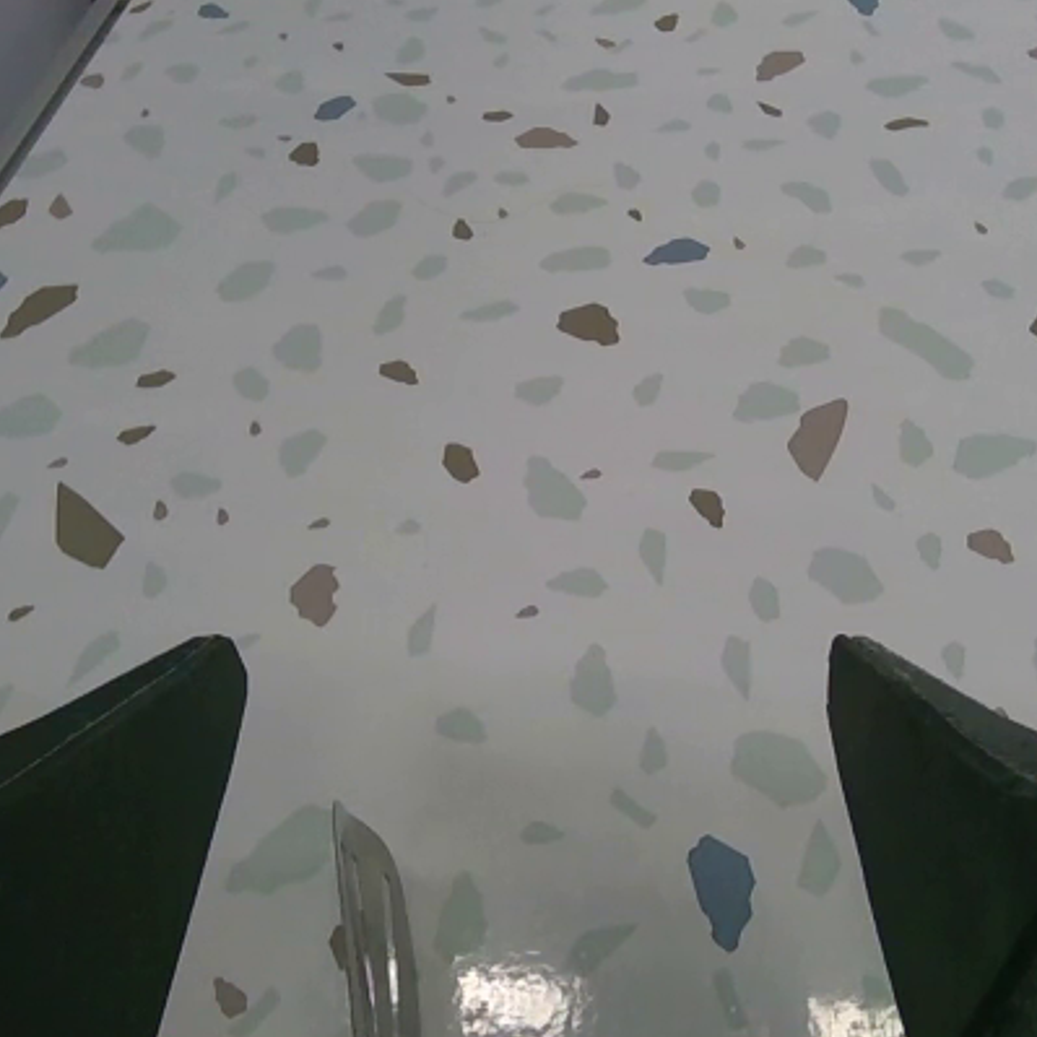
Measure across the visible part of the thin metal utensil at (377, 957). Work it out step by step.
Real span ≈ 1.3 cm
Edges: (348, 960), (412, 954)
Span in the image = √((412 − 348)² + (960 − 954)²) = 64 px
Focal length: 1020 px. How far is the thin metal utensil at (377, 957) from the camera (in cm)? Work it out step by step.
Depth = focal length × real span ÷ span in the image = 1020 × 1.3 ÷ 64 = 20.7 cm
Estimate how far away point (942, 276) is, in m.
0.29
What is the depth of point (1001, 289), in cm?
28.7
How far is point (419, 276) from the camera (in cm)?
30.6
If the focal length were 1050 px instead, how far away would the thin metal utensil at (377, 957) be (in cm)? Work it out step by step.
Depth = focal length × real span ÷ span in the image = 1050 × 1.3 ÷ 64 = 21.3 cm
